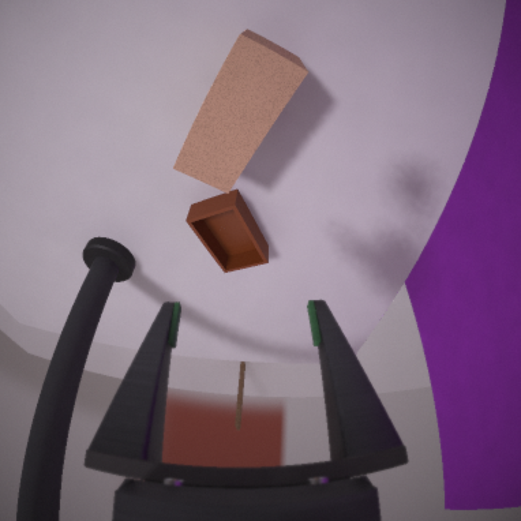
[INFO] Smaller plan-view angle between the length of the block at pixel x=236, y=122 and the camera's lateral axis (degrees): 60
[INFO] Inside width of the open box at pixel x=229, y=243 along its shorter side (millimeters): 54
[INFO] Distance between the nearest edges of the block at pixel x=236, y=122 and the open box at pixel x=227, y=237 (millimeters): 43
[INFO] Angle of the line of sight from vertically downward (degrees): 49
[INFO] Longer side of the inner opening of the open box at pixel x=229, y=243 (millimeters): 91
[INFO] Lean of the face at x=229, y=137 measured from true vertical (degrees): 90
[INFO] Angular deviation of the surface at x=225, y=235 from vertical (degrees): 89
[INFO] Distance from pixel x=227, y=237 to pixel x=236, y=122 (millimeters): 199
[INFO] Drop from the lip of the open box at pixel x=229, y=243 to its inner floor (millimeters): 27
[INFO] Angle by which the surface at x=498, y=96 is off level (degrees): 90
